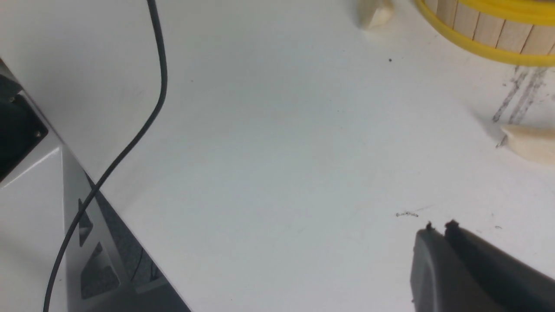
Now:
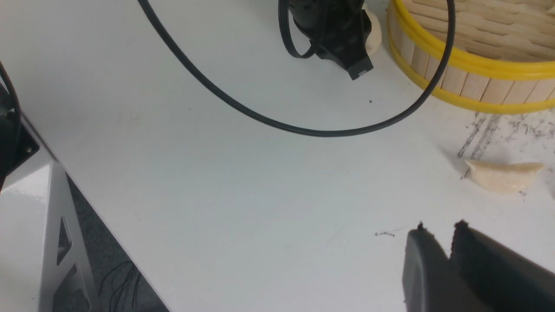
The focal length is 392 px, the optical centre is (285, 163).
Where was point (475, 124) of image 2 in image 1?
[514, 80]
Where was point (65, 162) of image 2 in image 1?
[71, 145]
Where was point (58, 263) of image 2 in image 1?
[81, 244]
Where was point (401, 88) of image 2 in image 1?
[427, 42]
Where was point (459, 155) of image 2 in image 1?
[495, 119]
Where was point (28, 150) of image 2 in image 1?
[37, 134]
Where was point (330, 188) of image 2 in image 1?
[344, 164]
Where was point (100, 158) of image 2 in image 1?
[105, 140]
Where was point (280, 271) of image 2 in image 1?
[292, 257]
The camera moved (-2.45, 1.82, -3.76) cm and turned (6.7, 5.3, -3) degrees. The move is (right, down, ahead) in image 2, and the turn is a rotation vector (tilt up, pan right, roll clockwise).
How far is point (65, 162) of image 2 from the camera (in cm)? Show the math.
Match in image 1: (71, 145)
Lens distortion: small
Corrected for the turn = (71, 145) rotated by (-6.7, -5.3, 3) degrees = (21, 178)
Shift in x = 21 - 65 = -44 px
Pixels from centre = 21 - 285 = -264 px
Depth = (focal length · move right - pixels from centre · move ahead) / shift = (392 · (-2.45) - (-264) · (-3.76)) / (-44) = (-960.4 - 992.64) / (-44) = -1953.04 / (-44) = 44.4 cm
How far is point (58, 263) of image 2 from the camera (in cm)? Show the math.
Match in image 1: (81, 244)
Lens distortion: small
Corrected for the turn = (81, 244) rotated by (-6.7, -5.3, 3) degrees = (19, 286)
Shift in x = 19 - 58 = -39 px
Pixels from centre = 19 - 285 = -266 px
Depth = (focal length · move right - pixels from centre · move ahead) / shift = (392 · (-2.45) - (-266) · (-3.76)) / (-39) = (-960.4 - 1000.16) / (-39) = -1960.56 / (-39) = 50.3 cm
